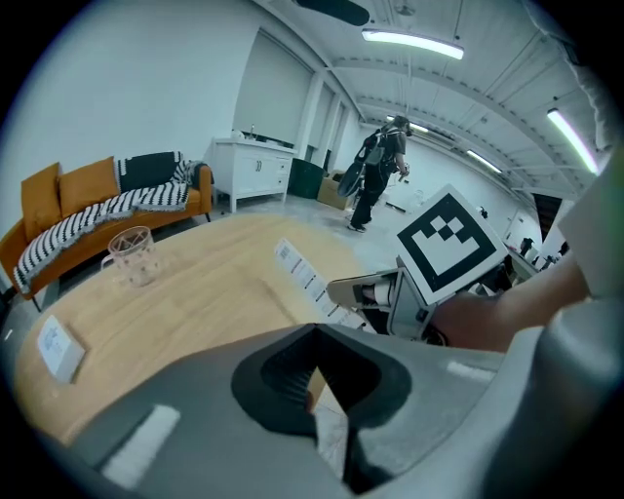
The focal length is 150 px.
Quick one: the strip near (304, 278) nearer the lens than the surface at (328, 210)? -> Yes
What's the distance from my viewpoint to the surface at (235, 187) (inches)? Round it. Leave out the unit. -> 56
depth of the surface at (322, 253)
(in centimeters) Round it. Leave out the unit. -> 44
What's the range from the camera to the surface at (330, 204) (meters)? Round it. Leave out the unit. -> 2.73
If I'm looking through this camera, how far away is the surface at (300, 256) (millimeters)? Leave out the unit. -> 261
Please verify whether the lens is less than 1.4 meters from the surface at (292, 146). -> No
